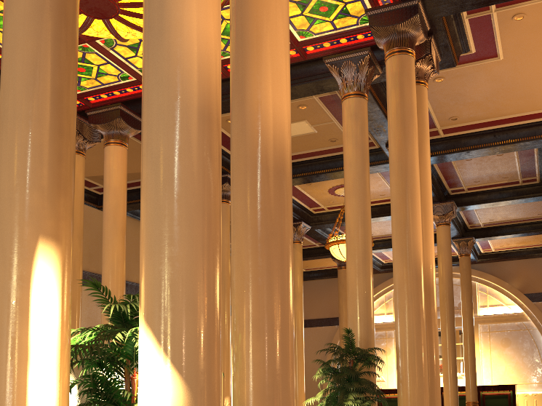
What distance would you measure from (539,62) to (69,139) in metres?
8.35

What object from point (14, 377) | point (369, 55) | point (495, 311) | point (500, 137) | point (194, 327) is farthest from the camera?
point (495, 311)

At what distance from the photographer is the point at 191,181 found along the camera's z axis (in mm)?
2758

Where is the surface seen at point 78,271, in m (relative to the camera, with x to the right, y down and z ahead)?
(-3.03, 1.09, 10.26)

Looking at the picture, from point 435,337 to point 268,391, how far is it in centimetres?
488

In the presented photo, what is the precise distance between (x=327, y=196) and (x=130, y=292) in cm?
552

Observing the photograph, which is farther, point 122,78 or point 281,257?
point 122,78

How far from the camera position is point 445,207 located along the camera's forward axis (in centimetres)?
1537

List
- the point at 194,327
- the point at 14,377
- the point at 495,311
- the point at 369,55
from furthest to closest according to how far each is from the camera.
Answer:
the point at 495,311
the point at 369,55
the point at 14,377
the point at 194,327

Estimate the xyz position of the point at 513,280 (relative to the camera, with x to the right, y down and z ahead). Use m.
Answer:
(8.95, 2.78, 22.60)

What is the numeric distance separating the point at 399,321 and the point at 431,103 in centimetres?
523

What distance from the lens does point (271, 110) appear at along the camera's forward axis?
3.67 meters

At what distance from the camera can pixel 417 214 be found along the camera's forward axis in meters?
7.27

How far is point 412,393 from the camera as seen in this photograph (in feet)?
21.8

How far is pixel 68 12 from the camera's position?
3.46m

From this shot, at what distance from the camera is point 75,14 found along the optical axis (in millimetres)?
3519

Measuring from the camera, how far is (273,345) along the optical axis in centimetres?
329

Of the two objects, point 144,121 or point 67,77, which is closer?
point 144,121

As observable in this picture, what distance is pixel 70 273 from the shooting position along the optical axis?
10.4 ft

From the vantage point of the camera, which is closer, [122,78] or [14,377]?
[14,377]

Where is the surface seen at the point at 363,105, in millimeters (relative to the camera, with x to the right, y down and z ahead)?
(1234, -1303, 8843)

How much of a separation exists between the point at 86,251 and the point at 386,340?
515 inches

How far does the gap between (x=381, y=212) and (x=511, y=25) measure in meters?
8.27
